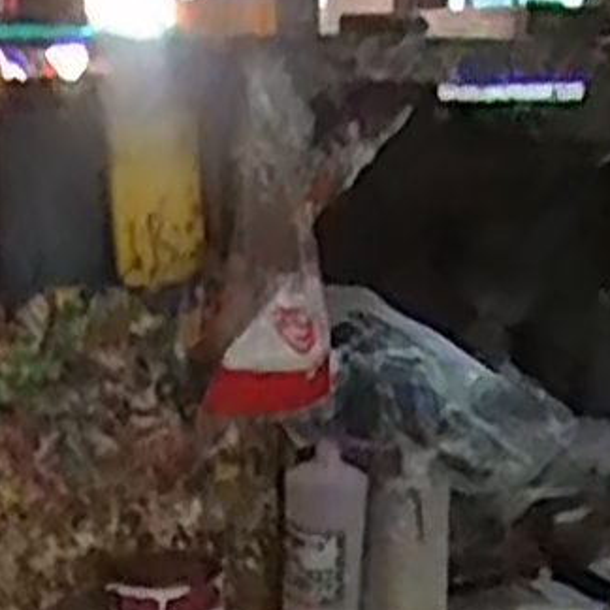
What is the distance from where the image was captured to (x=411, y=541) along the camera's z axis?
4.795 feet

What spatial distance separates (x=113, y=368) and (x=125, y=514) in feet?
0.506

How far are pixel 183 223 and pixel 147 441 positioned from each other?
0.735 ft

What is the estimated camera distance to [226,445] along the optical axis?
1429 mm

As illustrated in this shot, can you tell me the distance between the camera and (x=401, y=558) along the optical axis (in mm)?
1465

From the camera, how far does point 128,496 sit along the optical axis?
4.585 feet

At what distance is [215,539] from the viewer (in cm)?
143.9

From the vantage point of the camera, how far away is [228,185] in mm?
1408

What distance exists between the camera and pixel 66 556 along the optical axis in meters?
1.384

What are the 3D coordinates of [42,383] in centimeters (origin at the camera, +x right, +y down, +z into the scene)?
(-25.3, 7.5, 133.6)

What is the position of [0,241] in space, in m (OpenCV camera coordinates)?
(-0.307, -0.063, 1.412)

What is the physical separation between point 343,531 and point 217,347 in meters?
0.241

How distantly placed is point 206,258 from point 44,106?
221mm

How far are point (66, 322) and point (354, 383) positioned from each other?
1.013 feet

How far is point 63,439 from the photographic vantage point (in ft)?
4.464

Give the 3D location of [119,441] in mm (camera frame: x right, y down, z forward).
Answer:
(-185, 136, 1383)

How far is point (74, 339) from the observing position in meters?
1.341

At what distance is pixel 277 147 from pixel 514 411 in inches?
15.89
